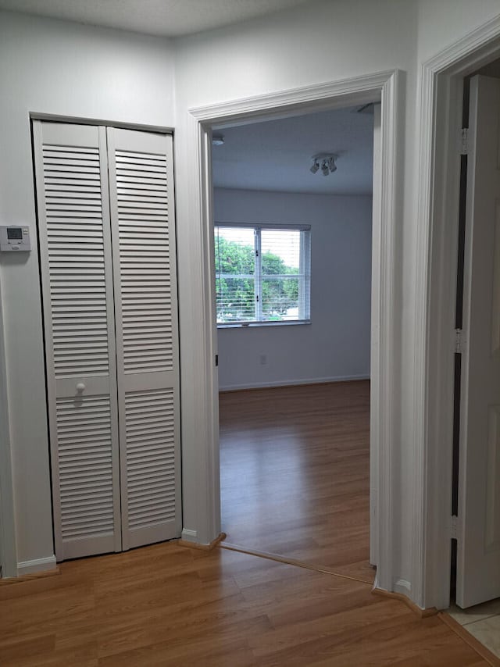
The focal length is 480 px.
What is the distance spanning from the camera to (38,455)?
2.23 meters

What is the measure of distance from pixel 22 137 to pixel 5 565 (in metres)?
1.95

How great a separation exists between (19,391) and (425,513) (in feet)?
6.03

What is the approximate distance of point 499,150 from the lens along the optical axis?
6.06 feet

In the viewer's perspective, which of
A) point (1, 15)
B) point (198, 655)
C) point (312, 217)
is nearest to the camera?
point (198, 655)

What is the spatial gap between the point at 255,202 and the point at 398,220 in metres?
4.32

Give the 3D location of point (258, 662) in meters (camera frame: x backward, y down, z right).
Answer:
(-1.68, 1.16, 0.03)

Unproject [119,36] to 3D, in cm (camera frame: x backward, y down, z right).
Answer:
(-220, -138, -60)

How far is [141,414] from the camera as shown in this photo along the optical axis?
2.40 meters

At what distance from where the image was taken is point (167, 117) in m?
2.31

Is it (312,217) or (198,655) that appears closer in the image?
(198,655)

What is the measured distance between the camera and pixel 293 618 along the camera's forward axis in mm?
1906

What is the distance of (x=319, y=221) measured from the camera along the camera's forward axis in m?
6.33

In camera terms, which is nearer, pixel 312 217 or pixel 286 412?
pixel 286 412

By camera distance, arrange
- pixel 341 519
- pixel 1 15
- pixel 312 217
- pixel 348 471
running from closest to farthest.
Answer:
pixel 1 15 → pixel 341 519 → pixel 348 471 → pixel 312 217

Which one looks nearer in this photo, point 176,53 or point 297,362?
point 176,53

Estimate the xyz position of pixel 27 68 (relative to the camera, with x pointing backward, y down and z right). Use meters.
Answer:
(-2.09, -1.16, -0.98)

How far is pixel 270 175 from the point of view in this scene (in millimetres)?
5203

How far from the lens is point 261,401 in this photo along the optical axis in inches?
218

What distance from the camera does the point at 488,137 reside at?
1810 mm

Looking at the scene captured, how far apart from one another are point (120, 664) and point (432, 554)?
4.11 ft

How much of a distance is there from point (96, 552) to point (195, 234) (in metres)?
1.65

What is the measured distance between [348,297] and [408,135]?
4.80 meters
